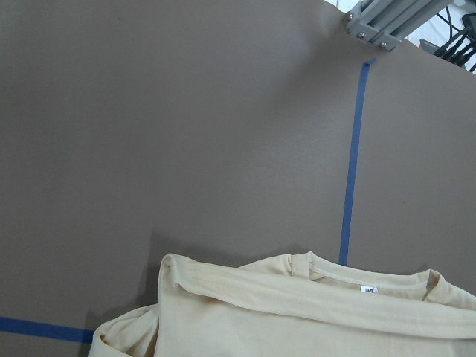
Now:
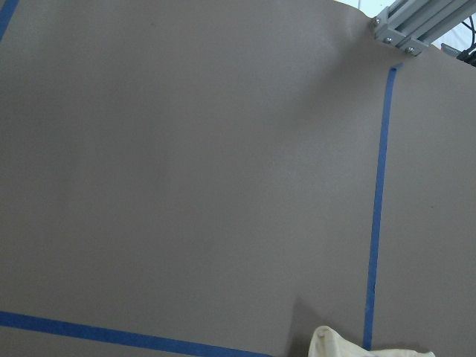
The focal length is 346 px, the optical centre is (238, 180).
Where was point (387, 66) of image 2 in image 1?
[361, 61]
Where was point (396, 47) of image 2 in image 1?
[370, 42]
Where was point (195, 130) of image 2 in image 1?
[163, 126]
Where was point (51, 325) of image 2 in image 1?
[13, 323]
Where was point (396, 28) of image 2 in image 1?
[368, 23]
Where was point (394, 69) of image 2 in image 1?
[367, 64]
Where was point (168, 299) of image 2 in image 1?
[134, 296]
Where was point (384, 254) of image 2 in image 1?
[355, 249]
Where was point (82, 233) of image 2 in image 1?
[46, 231]
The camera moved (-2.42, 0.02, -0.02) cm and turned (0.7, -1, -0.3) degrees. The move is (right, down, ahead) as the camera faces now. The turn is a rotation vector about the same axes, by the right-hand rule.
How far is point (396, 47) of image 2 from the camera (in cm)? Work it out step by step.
Same point in image 1: (370, 42)
Lens distortion: small
Without the rotation = (370, 42) rotated by (-0.7, 1, 0.3) degrees = (377, 47)
Disparity in x = 377 - 396 = -19 px
Pixels from centre = 377 - 238 = 139 px
Depth = (focal length * move right - pixels from centre * move ahead) / disparity = (346 * (-2.42) - 139 * (-0.02)) / (-19) = (-837.32 - (-2.78)) / (-19) = -834.54 / (-19) = 43.9 cm
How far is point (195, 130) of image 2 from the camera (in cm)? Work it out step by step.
Same point in image 1: (163, 126)
Lens distortion: small
Without the rotation = (163, 126) rotated by (-0.7, 1, 0.3) degrees = (170, 130)
Disparity in x = 170 - 195 = -25 px
Pixels from centre = 170 - 238 = -68 px
Depth = (focal length * move right - pixels from centre * move ahead) / disparity = (346 * (-2.42) - (-68) * (-0.02)) / (-25) = (-837.32 - 1.36) / (-25) = -838.68 / (-25) = 33.5 cm
